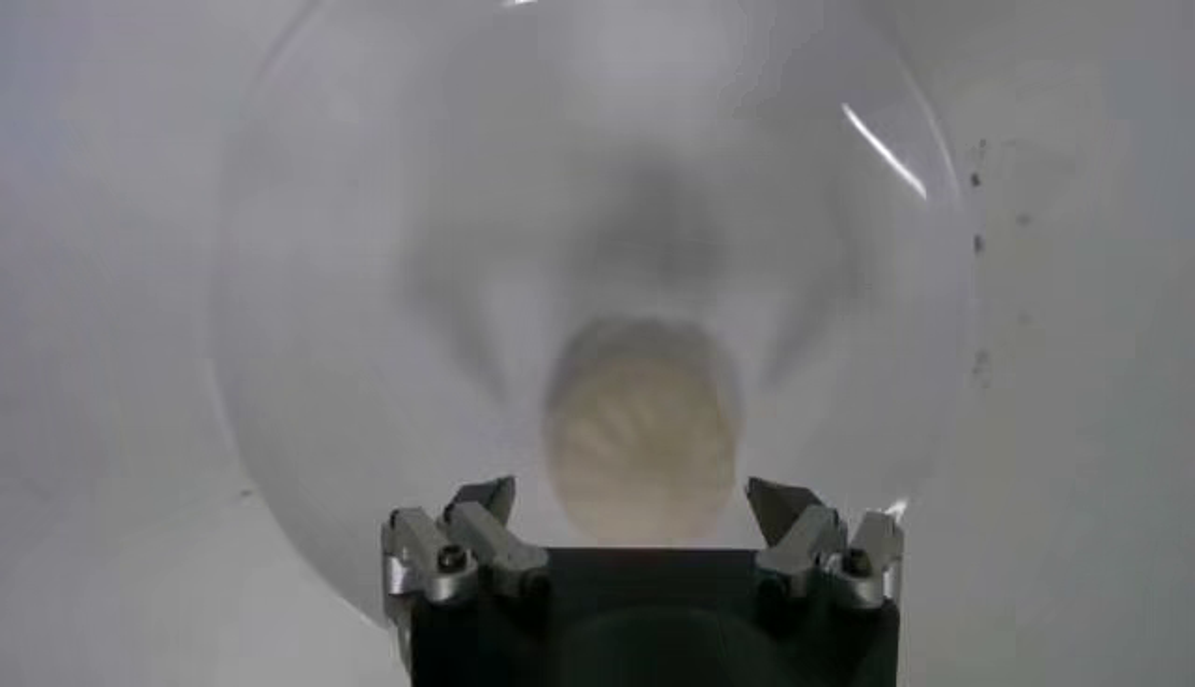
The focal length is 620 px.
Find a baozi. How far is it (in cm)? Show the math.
Position in the image: (641, 435)
Endpoints: (549, 448), (732, 448)
Apparent size = 732 - 549 = 183 px
Actual size ≈ 8.1 cm
Distance = focal length × actual size / apparent size = 620 × 8.1 / 183 = 27.4 cm
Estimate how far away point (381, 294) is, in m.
0.256
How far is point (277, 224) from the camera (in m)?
0.240
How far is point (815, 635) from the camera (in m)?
0.136
